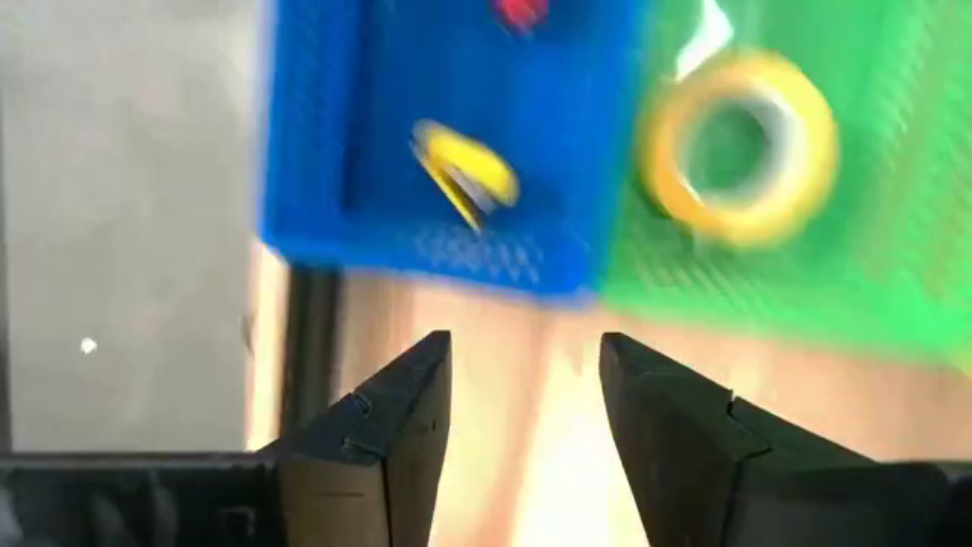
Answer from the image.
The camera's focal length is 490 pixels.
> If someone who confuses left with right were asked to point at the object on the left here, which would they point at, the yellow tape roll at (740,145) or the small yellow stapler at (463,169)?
the yellow tape roll
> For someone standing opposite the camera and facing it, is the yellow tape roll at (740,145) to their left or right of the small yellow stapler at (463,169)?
left
